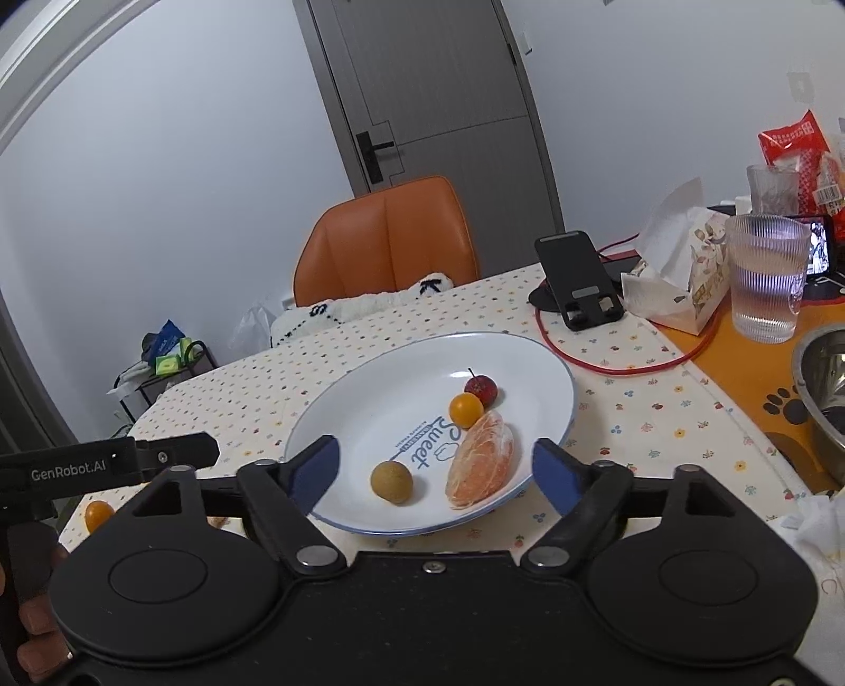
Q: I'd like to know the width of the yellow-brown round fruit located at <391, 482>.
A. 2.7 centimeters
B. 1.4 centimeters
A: A. 2.7 centimeters
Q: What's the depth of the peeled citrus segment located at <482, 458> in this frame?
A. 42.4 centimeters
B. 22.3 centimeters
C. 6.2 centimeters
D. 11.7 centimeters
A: B. 22.3 centimeters
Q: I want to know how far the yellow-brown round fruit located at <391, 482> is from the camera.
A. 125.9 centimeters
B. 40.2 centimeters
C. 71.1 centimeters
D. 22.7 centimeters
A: D. 22.7 centimeters
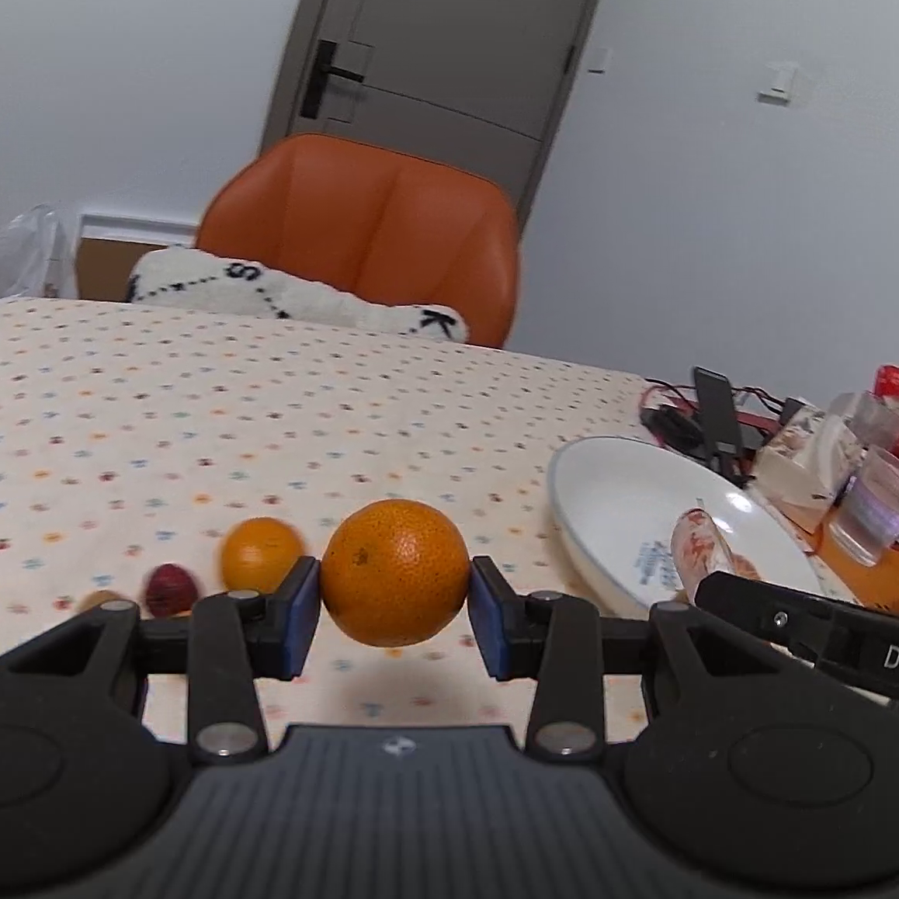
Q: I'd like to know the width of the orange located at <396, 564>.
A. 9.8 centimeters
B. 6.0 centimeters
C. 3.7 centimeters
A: C. 3.7 centimeters
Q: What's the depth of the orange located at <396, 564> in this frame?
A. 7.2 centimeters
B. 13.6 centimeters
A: B. 13.6 centimeters
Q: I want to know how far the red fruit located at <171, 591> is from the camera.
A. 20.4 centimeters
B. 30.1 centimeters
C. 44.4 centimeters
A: A. 20.4 centimeters
